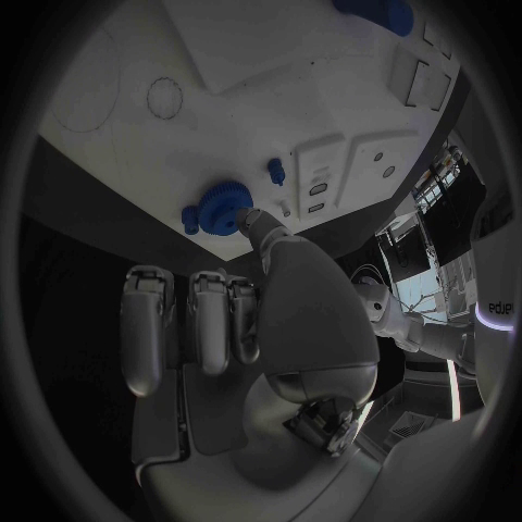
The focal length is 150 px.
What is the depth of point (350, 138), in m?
0.110
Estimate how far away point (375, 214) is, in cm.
29.0
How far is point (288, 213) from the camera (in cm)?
18.0
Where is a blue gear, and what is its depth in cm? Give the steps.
Pixel: (218, 207)
Edge pixels: (207, 232), (238, 184)
Span in pixels = sqrt((238 - 207)**2 + (232 - 184)**2) = 57 px
Actual span ~ 5.6 cm
Depth = focal length * actual span / span in pixels = 150 * 5.6 / 57 = 14.7 cm
